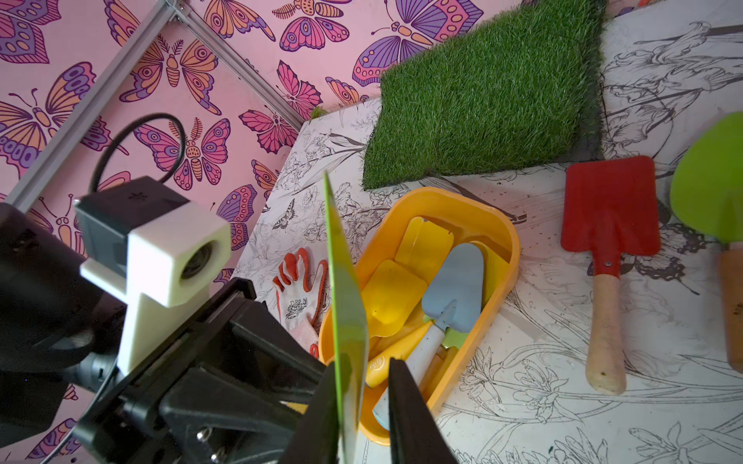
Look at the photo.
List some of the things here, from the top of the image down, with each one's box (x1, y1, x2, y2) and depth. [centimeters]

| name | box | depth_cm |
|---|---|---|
| artificial grass mat | [363, 0, 604, 189] | 34.6 |
| red shovel | [561, 156, 661, 395] | 24.8 |
| yellow plastic bin | [318, 188, 520, 445] | 30.7 |

